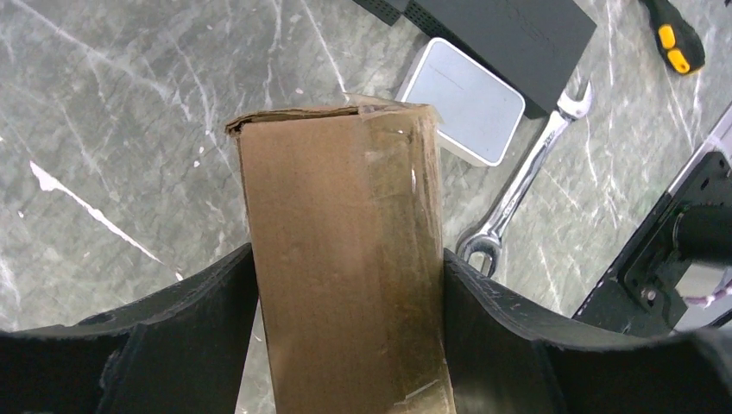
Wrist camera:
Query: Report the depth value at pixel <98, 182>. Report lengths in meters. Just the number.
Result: 0.250
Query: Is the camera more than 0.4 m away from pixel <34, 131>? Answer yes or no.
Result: no
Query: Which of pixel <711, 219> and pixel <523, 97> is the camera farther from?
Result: pixel <711, 219>
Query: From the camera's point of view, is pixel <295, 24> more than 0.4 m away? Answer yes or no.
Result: no
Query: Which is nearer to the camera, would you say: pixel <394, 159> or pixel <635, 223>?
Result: pixel <394, 159>
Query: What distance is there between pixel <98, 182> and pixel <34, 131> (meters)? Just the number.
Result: 0.047
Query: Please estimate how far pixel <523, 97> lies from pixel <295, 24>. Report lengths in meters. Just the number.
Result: 0.200
